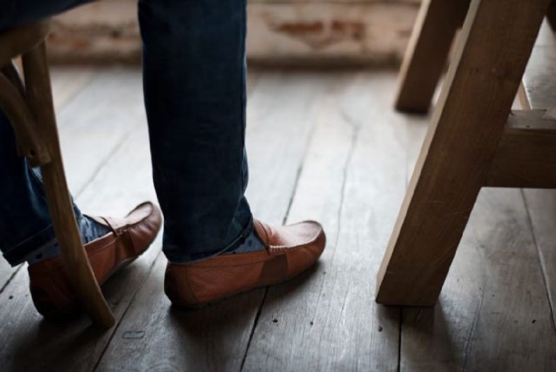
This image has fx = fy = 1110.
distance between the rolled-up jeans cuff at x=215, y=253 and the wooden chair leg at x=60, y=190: 0.3 m
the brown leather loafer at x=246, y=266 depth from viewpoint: 1.8 m
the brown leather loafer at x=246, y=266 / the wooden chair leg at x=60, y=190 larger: The wooden chair leg
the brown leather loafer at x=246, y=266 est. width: 0.1 m
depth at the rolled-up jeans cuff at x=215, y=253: 1.8 m
